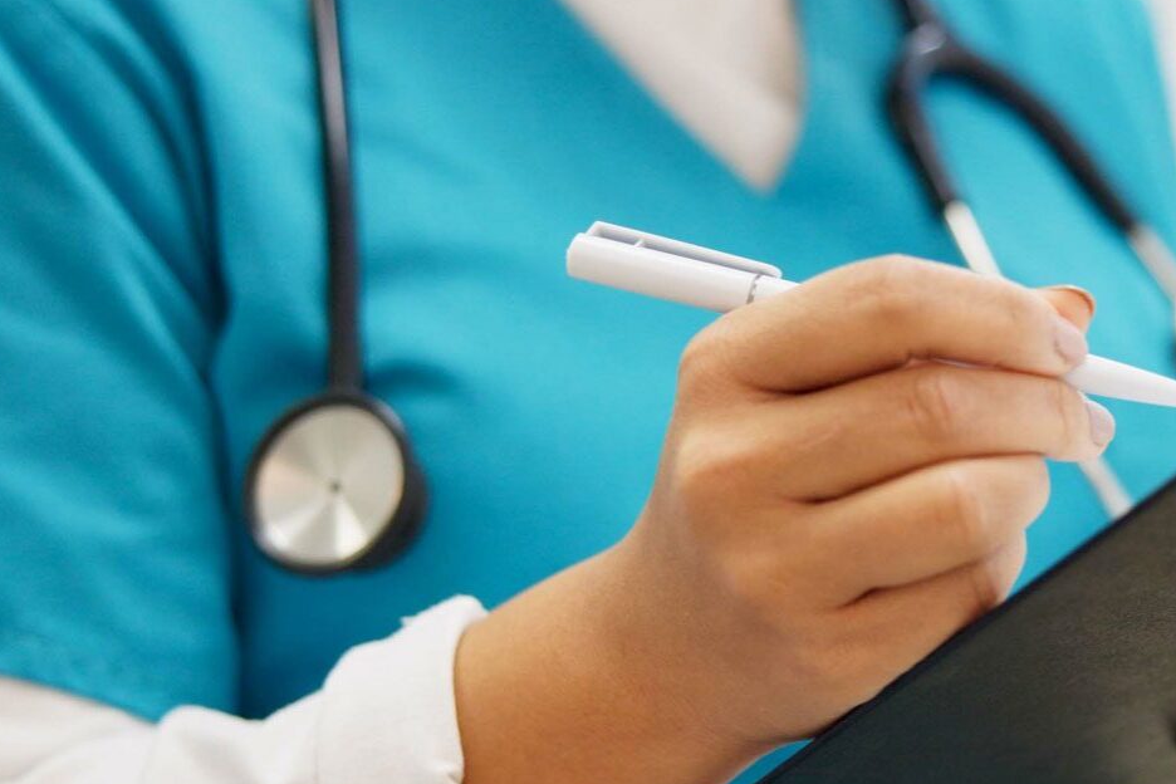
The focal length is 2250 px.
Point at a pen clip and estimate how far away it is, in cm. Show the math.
Location: (679, 249)
Endpoints: (588, 228), (780, 273)
Size in pixels = √((780 - 588)² + (273 - 228)²) = 197 px
Real size ≈ 4.0 cm
Depth = focal length × real size / size in pixels = 2250 × 4.0 / 197 = 45.7 cm
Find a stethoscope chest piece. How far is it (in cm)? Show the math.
Location: (336, 485)
Endpoints: (283, 564), (386, 406)
Size in pixels = √((386 - 283)² + (564 - 406)²) = 189 px
Real size ≈ 4.7 cm
Depth = focal length × real size / size in pixels = 2250 × 4.7 / 189 = 56.0 cm
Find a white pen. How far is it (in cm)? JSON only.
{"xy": [764, 282], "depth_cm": 45.7}
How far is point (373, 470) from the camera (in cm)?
56.1
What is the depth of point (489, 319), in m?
0.603
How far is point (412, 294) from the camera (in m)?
0.600
